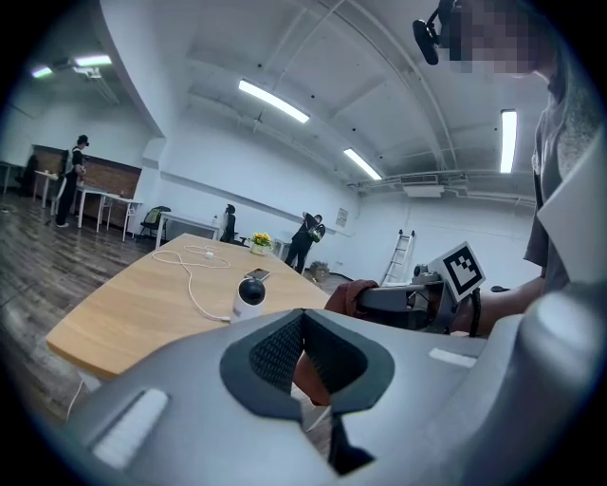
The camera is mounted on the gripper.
Depth to point <187, 169>, please. (Unit: m) Return JSON.
Answer:
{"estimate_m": 2.34}
Roughly how far is point <187, 169> from point <356, 242> in the actual scene (m)? Return JSON.
Answer:
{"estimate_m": 4.97}
How far back from the lens is point <248, 159> (m)? Return JSON.
Answer:
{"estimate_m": 2.92}
depth from camera for point <369, 132>
(Unit: m) Return JSON.
Answer:
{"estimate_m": 2.42}
Tell me the distance between point <208, 196> and point <369, 132>. (Unit: m) Return JSON.
Answer:
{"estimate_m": 3.72}
what is distance of point <404, 156> to the camera
(Unit: m) Return JSON.
Answer:
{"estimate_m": 2.64}
distance from camera to point <409, 140> (m)? Return JSON.
Answer:
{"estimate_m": 2.15}
Quick check: how far is point <248, 159> from point <409, 140> (m)? Return JSON.
Answer:
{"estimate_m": 3.50}
